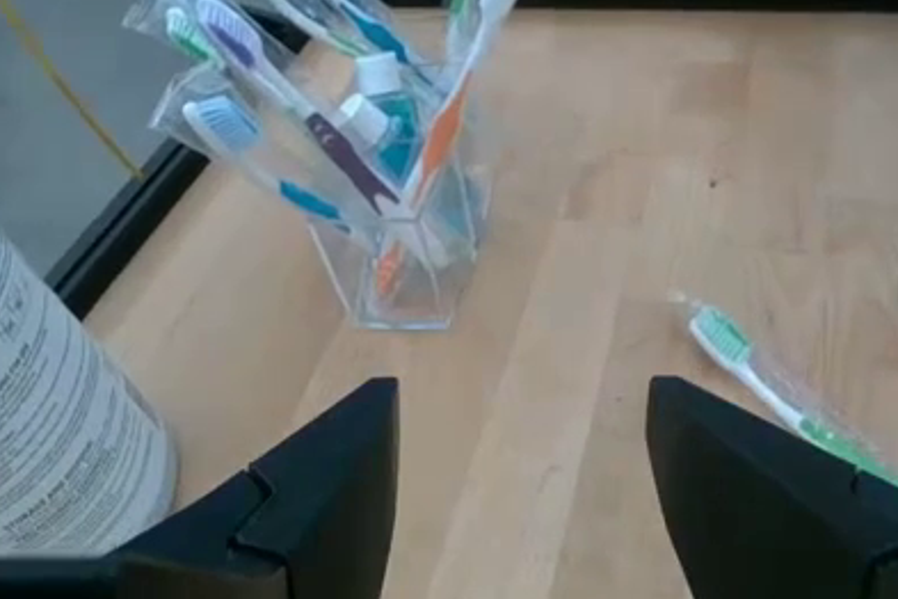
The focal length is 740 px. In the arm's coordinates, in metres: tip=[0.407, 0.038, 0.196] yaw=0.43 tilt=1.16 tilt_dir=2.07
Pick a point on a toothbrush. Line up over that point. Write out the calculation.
Toothbrush: pixel (716, 332)
Where the gripper would land: below the picture
Gap right in the picture ≈ 0.083 m
Gap up in the picture ≈ 0.157 m
Picture right, in the arm's axes = (cos(yaw), sin(yaw)) = (cos(0.43), sin(0.43)) = (0.909, 0.417)
Picture up, in the arm's axes = (-sin(yaw), cos(yaw)) = (-0.417, 0.909)
Move = gap right × picture right + gap up × picture up = 0.083 × (0.909, 0.417) + 0.157 × (-0.417, 0.909) = (0.010, 0.177) m
Goal = tip + move = (0.407, 0.038) + (0.010, 0.177) = (0.417, 0.215) m
Length of the move = √(0.010² + 0.177²) = 0.177 m
Already lined up (within 0.02 m)? 0.177 ≥ 0.02, so no
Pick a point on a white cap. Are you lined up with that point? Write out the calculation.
White cap: pixel (378, 69)
Where the gripper would land: below the picture
Gap right in the picture ≈ -0.066 m
Gap up in the picture ≈ 0.294 m
Picture right, in the arm's axes = (cos(yaw), sin(yaw)) = (cos(0.43), sin(0.43)) = (0.909, 0.417)
Picture up, in the arm's axes = (-sin(yaw), cos(yaw)) = (-0.417, 0.909)
Move = gap right × picture right + gap up × picture up = -0.066 × (0.909, 0.417) + 0.294 × (-0.417, 0.909) = (-0.183, 0.240) m
Goal = tip + move = (0.407, 0.038) + (-0.183, 0.240) = (0.224, 0.278) m
Length of the move = √((-0.183)² + 0.240²) = 0.302 m
Lined up (within 0.02 m)? 0.302 ≥ 0.02, so no
